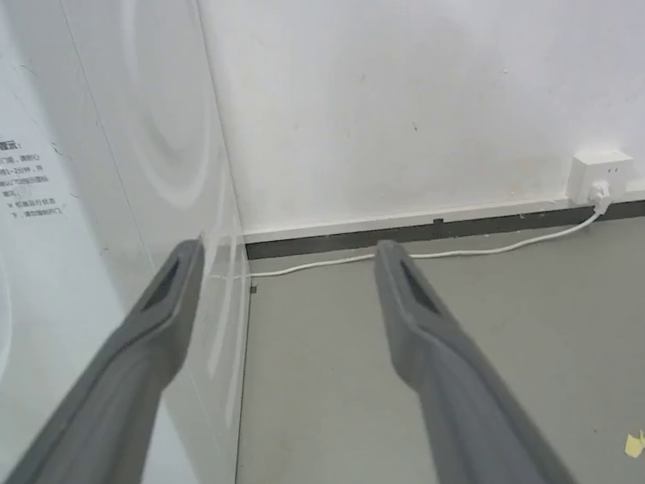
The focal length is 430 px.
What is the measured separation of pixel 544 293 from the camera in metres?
0.78

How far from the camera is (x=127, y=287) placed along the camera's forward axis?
0.28 metres

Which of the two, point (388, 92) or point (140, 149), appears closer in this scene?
point (140, 149)

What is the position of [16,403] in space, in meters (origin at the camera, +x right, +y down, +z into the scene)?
(-0.248, 0.132, 0.323)

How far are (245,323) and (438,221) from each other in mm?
432

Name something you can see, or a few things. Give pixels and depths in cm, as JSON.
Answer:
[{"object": "yellow scrap", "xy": [635, 444], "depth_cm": 56.1}, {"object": "wall socket", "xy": [598, 168], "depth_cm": 83.9}]

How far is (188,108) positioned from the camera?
49.7cm

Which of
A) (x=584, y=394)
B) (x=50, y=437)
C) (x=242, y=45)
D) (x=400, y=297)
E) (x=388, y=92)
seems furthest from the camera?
(x=388, y=92)

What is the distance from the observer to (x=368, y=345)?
720 mm

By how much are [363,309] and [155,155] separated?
51.9 cm

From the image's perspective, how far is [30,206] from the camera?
0.23 meters

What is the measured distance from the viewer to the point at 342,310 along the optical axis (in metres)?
0.78

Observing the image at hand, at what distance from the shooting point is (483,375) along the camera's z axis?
0.253 feet

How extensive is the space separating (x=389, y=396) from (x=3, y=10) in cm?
62.0

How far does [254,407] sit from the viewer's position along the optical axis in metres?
0.64

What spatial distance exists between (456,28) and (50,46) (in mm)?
662

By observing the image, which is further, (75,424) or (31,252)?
(31,252)

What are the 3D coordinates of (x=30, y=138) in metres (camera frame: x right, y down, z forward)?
(-0.153, -0.055, 0.207)
